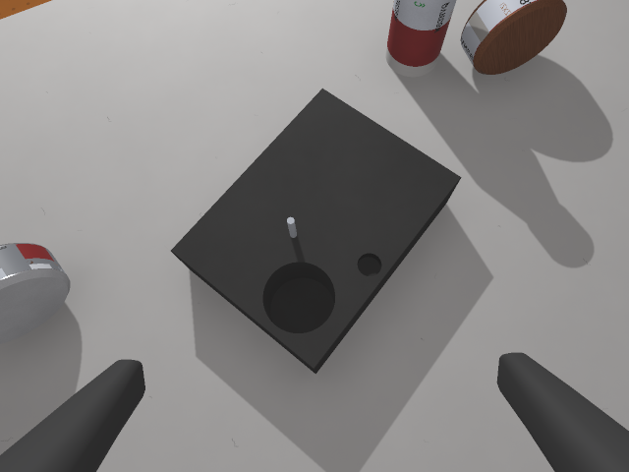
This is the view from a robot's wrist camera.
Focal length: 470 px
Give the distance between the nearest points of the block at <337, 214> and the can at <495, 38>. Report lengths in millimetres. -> 115 millimetres
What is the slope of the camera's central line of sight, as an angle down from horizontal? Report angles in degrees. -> 70 deg
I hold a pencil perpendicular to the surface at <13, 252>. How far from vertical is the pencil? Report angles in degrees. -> 47 deg
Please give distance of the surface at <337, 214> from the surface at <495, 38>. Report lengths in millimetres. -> 207 millimetres
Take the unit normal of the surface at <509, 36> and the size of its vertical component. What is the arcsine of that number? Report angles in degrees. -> 0 deg
